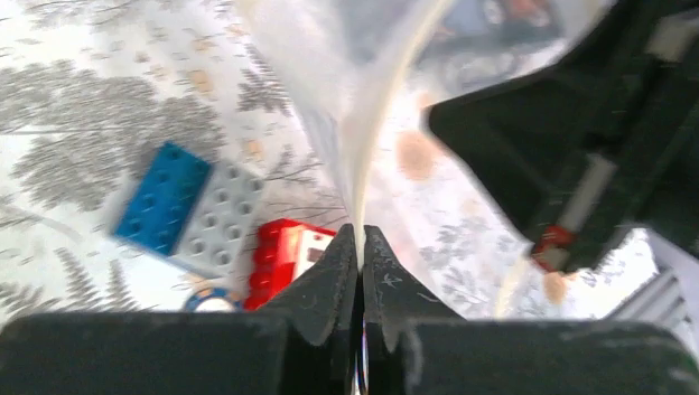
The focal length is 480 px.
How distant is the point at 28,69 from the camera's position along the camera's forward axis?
27.4 centimetres

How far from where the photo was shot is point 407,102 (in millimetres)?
435

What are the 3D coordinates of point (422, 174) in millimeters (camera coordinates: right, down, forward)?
(66, -21, 429)

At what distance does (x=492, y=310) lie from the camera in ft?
1.47

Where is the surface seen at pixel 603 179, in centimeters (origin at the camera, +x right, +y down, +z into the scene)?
(7.5, -0.5, 14.0)

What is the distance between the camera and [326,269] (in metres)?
0.10

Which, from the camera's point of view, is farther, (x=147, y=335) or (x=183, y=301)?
(x=183, y=301)

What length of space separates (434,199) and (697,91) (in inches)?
12.64

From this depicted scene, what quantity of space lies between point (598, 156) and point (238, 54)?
0.906ft

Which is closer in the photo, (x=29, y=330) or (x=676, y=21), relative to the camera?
(x=29, y=330)

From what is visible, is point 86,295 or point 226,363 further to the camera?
point 86,295

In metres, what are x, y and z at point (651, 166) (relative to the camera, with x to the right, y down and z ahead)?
(0.082, -0.008, 0.127)

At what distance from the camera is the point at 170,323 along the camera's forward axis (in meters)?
0.04

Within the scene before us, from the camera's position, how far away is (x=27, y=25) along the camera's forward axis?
0.911 ft

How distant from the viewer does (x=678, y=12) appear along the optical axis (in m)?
0.12

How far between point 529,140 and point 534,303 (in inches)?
13.86

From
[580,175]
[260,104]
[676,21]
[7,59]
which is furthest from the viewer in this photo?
[260,104]

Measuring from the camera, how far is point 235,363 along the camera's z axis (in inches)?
1.30

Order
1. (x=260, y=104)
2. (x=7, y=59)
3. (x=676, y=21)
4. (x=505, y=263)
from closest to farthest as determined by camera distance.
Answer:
(x=676, y=21)
(x=7, y=59)
(x=260, y=104)
(x=505, y=263)

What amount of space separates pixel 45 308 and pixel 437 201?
301 mm

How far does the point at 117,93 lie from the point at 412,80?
255mm

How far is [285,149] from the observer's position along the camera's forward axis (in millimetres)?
358
